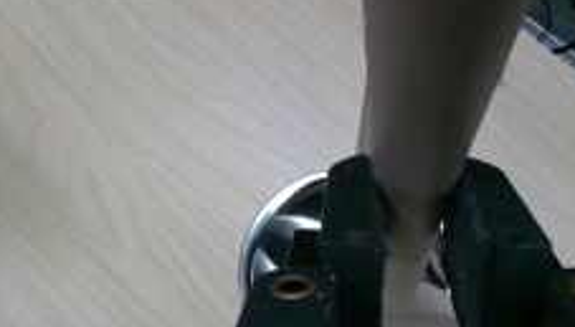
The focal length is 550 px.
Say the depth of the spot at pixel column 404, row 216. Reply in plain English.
The depth of the spot at pixel column 404, row 216 is 0.095 m.
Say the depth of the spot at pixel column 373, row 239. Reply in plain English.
The depth of the spot at pixel column 373, row 239 is 0.076 m.
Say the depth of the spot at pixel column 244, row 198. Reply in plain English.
The depth of the spot at pixel column 244, row 198 is 0.396 m.
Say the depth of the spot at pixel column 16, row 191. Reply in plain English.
The depth of the spot at pixel column 16, row 191 is 0.406 m.
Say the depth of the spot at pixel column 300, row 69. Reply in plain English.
The depth of the spot at pixel column 300, row 69 is 0.447 m.
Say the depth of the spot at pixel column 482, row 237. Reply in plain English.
The depth of the spot at pixel column 482, row 237 is 0.075 m.
